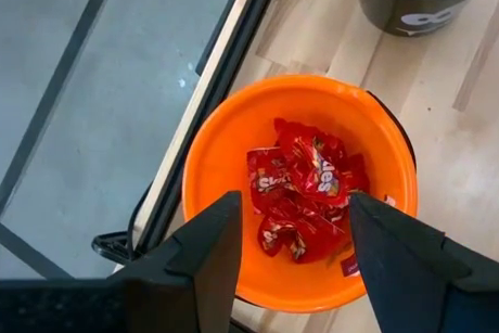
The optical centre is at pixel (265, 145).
from the fingertips to the crinkled red candy packet, what's the x, y, z offset in inches? axes are x right, y down, z forward. Answer: (0.9, 0.2, 7.6)
